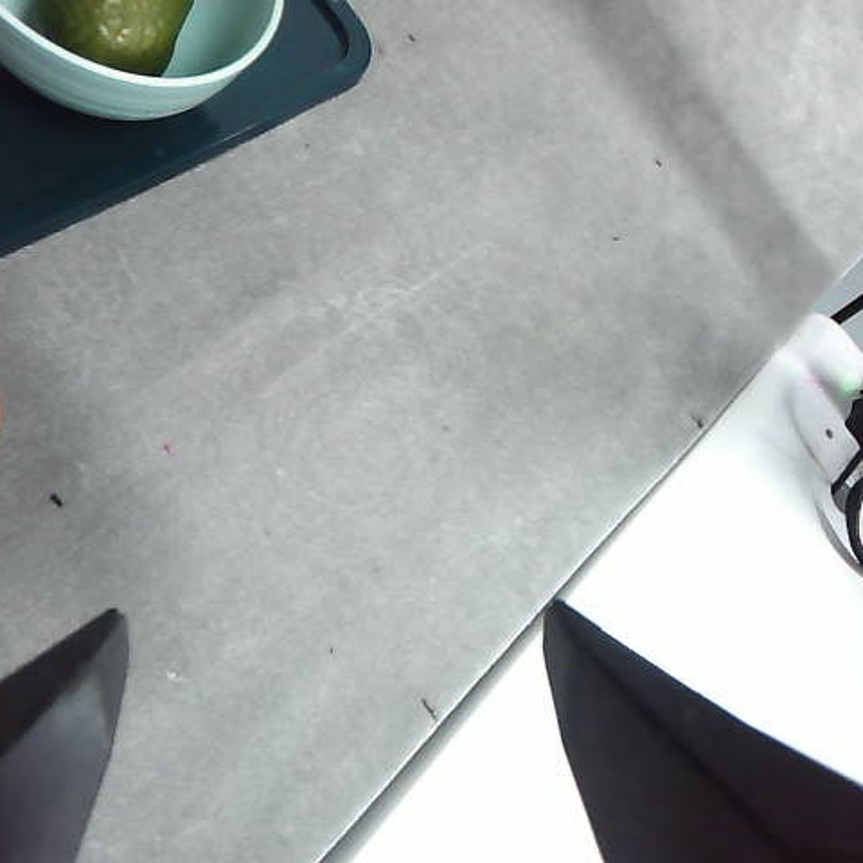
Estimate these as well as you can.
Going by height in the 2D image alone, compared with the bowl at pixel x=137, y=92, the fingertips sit lower.
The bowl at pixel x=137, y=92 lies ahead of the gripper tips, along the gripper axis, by 204 millimeters.
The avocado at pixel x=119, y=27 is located 261 millimeters from the end effector's fingertips.
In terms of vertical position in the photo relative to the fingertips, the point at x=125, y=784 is further down.
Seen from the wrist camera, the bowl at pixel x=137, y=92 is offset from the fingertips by 71 millimeters left.
